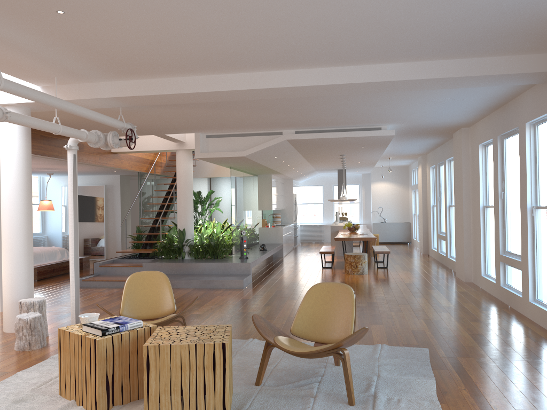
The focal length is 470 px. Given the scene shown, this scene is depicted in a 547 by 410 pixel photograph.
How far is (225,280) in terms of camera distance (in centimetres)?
812

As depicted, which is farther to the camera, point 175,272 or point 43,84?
point 175,272

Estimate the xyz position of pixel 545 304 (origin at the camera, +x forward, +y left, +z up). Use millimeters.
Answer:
(5315, -3054, -1112)

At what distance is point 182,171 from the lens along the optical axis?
9523mm

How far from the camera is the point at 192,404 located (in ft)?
10.1

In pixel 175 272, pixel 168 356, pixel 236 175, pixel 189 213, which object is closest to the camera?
pixel 168 356

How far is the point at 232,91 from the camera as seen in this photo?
4995mm

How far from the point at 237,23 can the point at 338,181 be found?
11762mm

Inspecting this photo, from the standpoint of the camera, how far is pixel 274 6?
10.9 feet

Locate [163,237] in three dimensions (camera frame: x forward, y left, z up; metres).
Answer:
(10.96, 2.55, -0.75)

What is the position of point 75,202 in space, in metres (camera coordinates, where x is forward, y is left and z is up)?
(5.63, 2.36, 0.03)

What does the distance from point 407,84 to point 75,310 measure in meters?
4.48

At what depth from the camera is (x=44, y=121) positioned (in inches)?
185

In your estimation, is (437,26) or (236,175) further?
(236,175)

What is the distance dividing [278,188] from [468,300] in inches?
319

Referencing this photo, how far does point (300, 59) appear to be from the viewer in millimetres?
4522

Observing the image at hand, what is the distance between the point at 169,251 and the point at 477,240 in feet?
18.9

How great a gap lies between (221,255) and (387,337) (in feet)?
16.0

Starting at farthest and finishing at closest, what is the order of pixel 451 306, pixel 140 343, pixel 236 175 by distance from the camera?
pixel 236 175 → pixel 451 306 → pixel 140 343

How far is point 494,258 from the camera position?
7241 millimetres

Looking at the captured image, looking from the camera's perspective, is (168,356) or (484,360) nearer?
(168,356)

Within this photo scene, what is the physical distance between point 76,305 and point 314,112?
156 inches

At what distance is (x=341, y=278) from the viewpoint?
900cm
